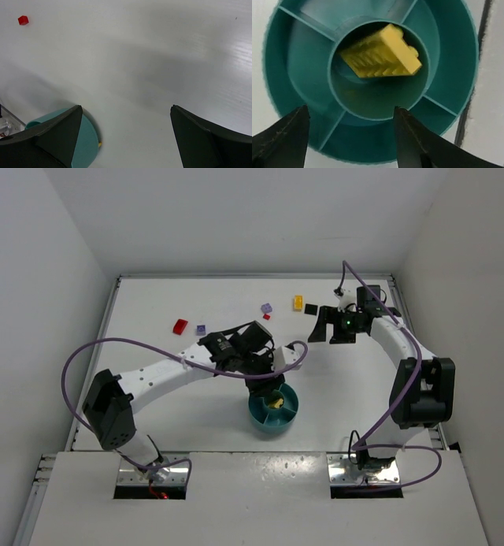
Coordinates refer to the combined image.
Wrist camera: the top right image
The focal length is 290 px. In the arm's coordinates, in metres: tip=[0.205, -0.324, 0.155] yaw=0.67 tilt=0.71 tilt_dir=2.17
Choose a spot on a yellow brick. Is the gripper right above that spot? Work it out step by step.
Yellow brick: pixel (383, 53)
Spot straight below the gripper: (349, 98)
Gap right in the image: about 0.023 m
Gap up in the image: about 0.028 m
Image right, in the arm's axes = (cos(yaw), sin(yaw)) = (cos(0.67), sin(0.67)) = (0.784, 0.621)
Image up, in the arm's axes = (-sin(yaw), cos(yaw)) = (-0.621, 0.784)
Move = gap right * image right + gap up * image up = 0.023 * (0.784, 0.621) + 0.028 * (-0.621, 0.784) = (0.001, 0.036) m
New position = tip + move = (0.205, -0.324) + (0.001, 0.036) = (0.206, -0.288) m
Length of the move = sqrt(0.001^2 + 0.036^2) = 0.036 m
Lined up (within 0.02 m)? 0.036 >= 0.02, so no
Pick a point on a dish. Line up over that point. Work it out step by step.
Dish: pixel (295, 58)
Spot straight below the gripper: (349, 98)
Gap right in the image: about -0.046 m
Gap up in the image: about 0.017 m
Image right, in the arm's axes = (cos(yaw), sin(yaw)) = (cos(0.67), sin(0.67)) = (0.784, 0.621)
Image up, in the arm's axes = (-sin(yaw), cos(yaw)) = (-0.621, 0.784)
Move = gap right * image right + gap up * image up = -0.046 * (0.784, 0.621) + 0.017 * (-0.621, 0.784) = (-0.047, -0.015) m
New position = tip + move = (0.205, -0.324) + (-0.047, -0.015) = (0.158, -0.339) m
Length of the move = sqrt((-0.047)^2 + (-0.015)^2) = 0.049 m
Lined up already (within 0.02 m)? 0.049 >= 0.02, so no
